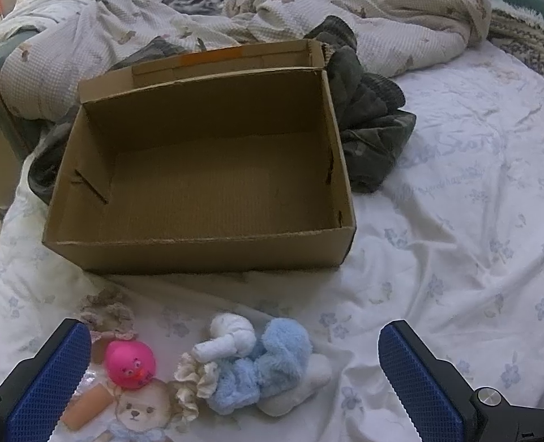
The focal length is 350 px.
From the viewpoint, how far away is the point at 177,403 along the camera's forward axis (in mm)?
255

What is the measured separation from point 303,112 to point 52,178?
13.98 inches

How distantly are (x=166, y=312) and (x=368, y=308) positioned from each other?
19.3 cm

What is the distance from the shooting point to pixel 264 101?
1.237ft

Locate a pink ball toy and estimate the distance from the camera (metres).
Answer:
(129, 361), 0.248 metres

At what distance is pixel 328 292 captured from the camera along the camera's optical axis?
32.6cm

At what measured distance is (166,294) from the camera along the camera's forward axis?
0.328 meters

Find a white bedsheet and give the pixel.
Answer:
(493,228)

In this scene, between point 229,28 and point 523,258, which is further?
point 229,28

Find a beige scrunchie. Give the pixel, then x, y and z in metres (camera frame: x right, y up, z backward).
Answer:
(108,311), at (-0.160, -0.090, -0.309)

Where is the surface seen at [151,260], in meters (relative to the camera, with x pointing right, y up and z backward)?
(-0.112, -0.036, -0.309)

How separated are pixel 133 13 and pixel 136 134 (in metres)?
0.611

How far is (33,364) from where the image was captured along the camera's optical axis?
74mm

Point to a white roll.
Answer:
(228, 333)

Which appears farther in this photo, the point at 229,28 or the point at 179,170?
the point at 229,28

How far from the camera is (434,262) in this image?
12.87 inches

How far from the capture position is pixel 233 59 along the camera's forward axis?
0.495 metres

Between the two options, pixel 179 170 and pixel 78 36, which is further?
pixel 78 36

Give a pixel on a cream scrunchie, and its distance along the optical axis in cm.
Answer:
(192, 385), 23.2 cm

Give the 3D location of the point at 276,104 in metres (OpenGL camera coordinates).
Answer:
(0.007, 0.132, -0.384)

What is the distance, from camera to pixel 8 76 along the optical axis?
48.3 cm

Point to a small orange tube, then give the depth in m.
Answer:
(84, 406), 0.242 m

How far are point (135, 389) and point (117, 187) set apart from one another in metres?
0.261
